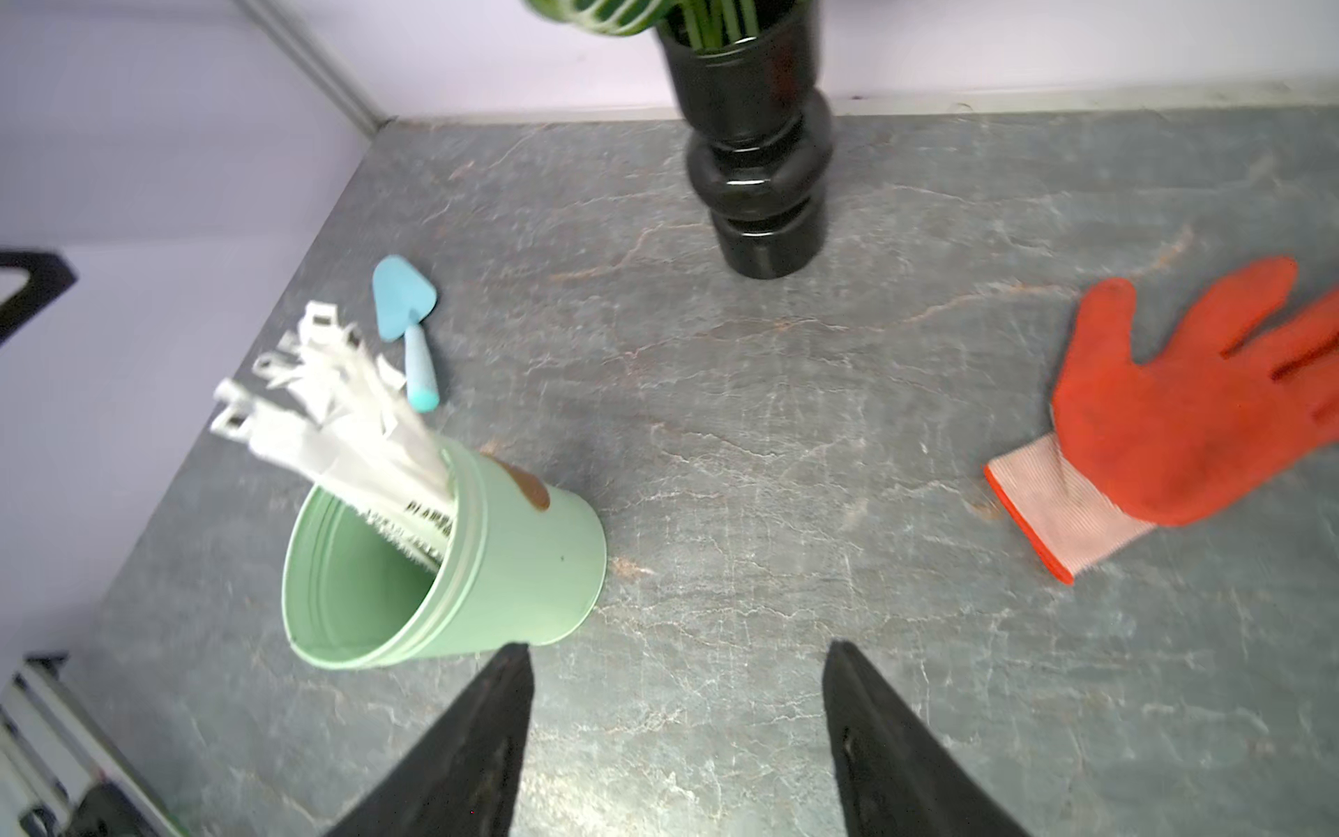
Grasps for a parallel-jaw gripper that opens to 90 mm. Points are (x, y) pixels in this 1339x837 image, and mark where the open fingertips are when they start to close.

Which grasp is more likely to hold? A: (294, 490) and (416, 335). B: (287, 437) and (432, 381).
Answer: A

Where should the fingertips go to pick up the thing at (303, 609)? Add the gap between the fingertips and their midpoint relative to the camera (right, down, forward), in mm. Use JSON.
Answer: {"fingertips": [[301, 490], [416, 349]], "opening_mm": 74, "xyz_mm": [-138, 5, 207]}

